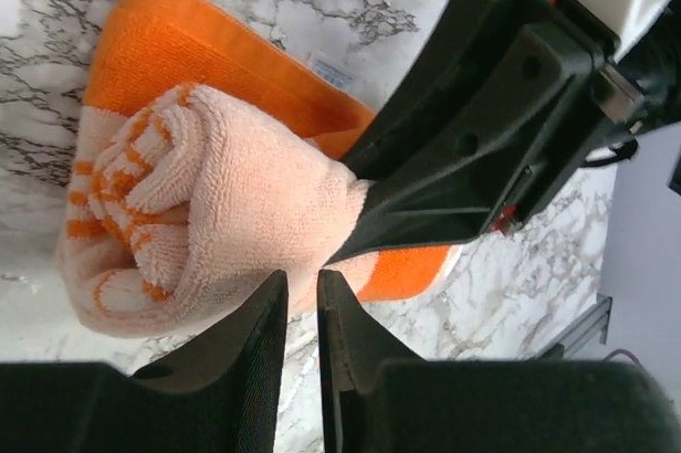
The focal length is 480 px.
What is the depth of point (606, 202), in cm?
74.5
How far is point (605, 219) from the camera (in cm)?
75.5
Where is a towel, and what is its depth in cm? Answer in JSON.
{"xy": [216, 198], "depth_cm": 13.0}
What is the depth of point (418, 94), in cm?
18.4
